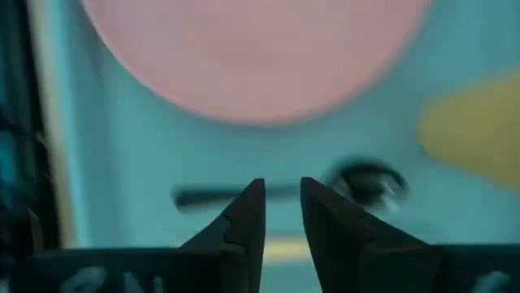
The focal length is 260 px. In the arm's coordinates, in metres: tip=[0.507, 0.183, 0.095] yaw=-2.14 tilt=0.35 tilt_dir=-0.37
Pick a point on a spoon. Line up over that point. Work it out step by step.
Spoon: pixel (370, 181)
Going straight down, the gripper lands at: (282, 170)
Gap right in the image ~ 0.066 m
Gap up in the image ~ -0.009 m
Image right, in the arm's axes = (cos(yaw), sin(yaw)) = (cos(-2.14), sin(-2.14)) = (-0.539, -0.842)
Image up, in the arm's axes = (-sin(yaw), cos(yaw)) = (0.842, -0.539)
Move = gap right * image right + gap up * image up = 0.066 * (-0.539, -0.842) + (-0.009) * (0.842, -0.539) = (-0.043, -0.051) m
Target = tip + move = (0.507, 0.183) + (-0.043, -0.051) = (0.464, 0.132) m
Length of the move = sqrt((-0.043)**2 + (-0.051)**2) = 0.067 m
Lined up already (within 0.02 m)? 0.067 >= 0.02, so no
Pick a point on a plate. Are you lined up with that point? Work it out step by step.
Plate: pixel (253, 49)
Going straight down, the gripper lands at: (282, 170)
Gap right in the image ~ -0.022 m
Gap up in the image ~ 0.090 m
Image right, in the arm's axes = (cos(yaw), sin(yaw)) = (cos(-2.14), sin(-2.14)) = (-0.539, -0.842)
Image up, in the arm's axes = (-sin(yaw), cos(yaw)) = (0.842, -0.539)
Move = gap right * image right + gap up * image up = -0.022 * (-0.539, -0.842) + 0.090 * (0.842, -0.539) = (0.088, -0.030) m
Target = tip + move = (0.507, 0.183) + (0.088, -0.030) = (0.595, 0.153) m
Length of the move = sqrt(0.088**2 + (-0.030)**2) = 0.093 m
Lined up (within 0.02 m)? 0.093 >= 0.02, so no
